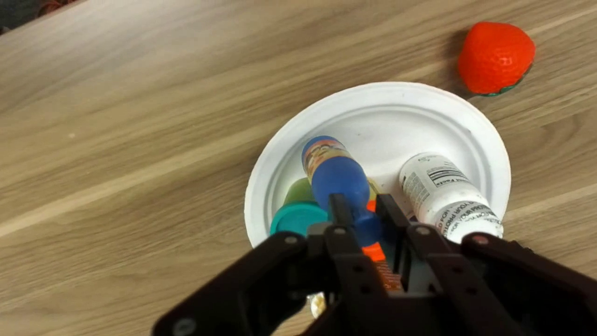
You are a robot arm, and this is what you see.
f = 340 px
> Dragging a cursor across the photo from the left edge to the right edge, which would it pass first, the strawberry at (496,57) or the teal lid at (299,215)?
the teal lid
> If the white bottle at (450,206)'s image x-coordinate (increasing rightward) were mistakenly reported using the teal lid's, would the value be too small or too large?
too small
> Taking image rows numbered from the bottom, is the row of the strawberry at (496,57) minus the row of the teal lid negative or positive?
positive
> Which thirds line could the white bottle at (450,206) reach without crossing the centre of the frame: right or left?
right
